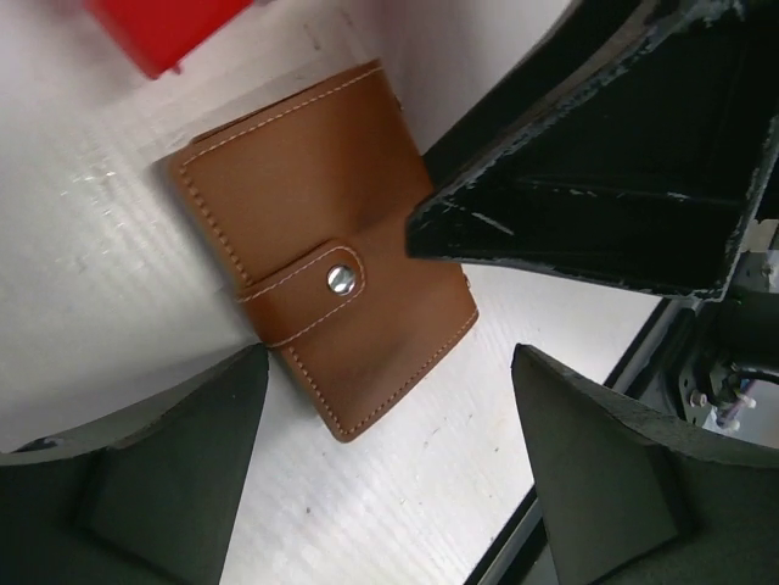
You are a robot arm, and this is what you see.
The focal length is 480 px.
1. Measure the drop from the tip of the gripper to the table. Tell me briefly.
The tool tip's height over the table is 2.9 cm.
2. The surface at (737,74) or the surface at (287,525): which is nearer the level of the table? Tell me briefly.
Of the surface at (737,74) and the surface at (287,525), the surface at (287,525) is lower.
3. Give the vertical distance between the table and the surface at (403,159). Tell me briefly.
The surface at (403,159) is 1.8 cm above the table.
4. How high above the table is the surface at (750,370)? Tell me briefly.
Relative to the table, the height of the surface at (750,370) is 3.1 cm.
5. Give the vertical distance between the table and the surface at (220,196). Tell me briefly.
Measured up from the table, the surface at (220,196) is at 1.6 cm.
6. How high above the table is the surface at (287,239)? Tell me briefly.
Measured up from the table, the surface at (287,239) is at 1.6 cm.
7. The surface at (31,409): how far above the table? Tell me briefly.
The surface at (31,409) is 0.0 cm above the table.
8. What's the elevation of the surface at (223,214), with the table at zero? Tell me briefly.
The surface at (223,214) is 1.6 cm above the table.
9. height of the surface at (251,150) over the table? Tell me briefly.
The surface at (251,150) is 1.7 cm above the table.
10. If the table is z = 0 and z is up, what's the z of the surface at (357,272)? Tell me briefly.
The surface at (357,272) is 1.7 cm above the table.
